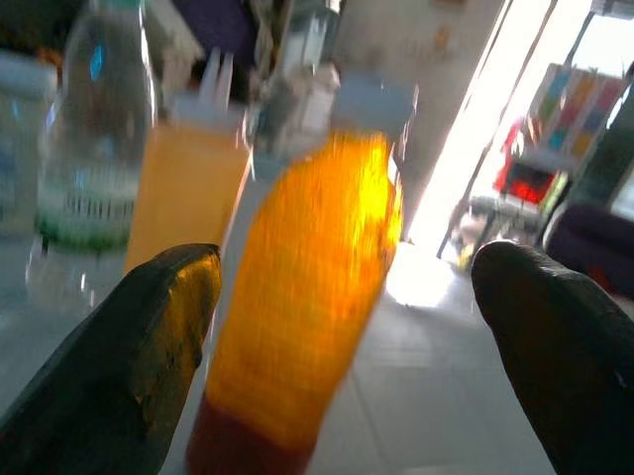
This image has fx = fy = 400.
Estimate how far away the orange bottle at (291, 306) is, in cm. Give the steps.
Actual size ≈ 4.5 cm
Endpoints: (234, 286), (362, 331)
Apparent size = √((362 - 234)² + (331 - 286)²) = 136 px
Depth = focal length × actual size / apparent size = 400 × 4.5 / 136 = 13.2 cm
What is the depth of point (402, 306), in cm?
42.6
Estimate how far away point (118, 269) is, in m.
0.238
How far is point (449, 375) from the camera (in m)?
0.332
